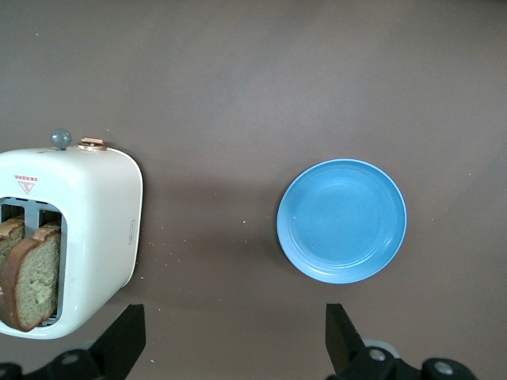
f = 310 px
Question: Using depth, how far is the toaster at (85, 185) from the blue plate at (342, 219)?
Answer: Approx. 14.4 in.

